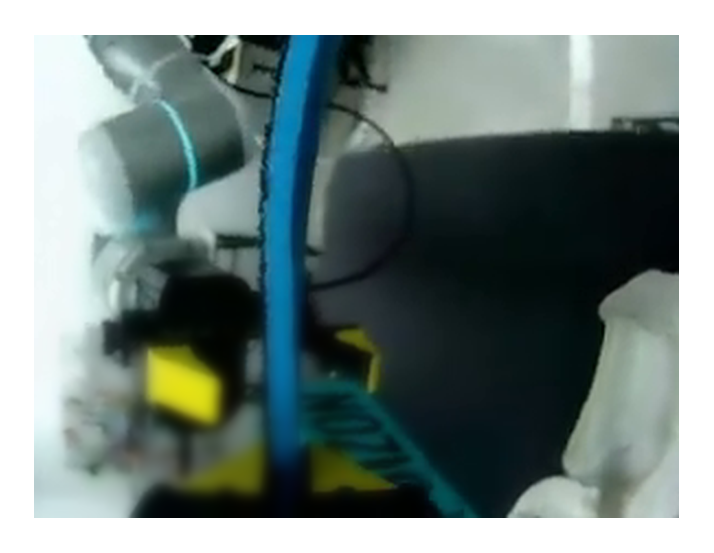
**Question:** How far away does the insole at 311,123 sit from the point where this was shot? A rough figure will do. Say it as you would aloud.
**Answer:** Eight centimetres.

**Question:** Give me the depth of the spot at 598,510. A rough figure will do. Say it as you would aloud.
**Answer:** Twenty-three centimetres.

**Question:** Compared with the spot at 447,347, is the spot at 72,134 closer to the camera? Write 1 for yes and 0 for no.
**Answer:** 0

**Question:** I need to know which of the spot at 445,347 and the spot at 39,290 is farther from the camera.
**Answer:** The spot at 39,290.

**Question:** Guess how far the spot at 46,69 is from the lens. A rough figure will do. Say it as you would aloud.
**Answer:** Two hundred thirty-one centimetres.

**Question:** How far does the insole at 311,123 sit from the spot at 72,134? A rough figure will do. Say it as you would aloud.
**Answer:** Three hundred fourteen centimetres.

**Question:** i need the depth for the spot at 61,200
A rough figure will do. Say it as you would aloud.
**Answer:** Two hundred fifty-five centimetres.

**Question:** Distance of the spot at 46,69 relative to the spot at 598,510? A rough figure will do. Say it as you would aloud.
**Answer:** Three hundred thirty-five centimetres.

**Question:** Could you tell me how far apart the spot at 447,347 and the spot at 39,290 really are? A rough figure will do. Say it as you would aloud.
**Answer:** Three hundred three centimetres.

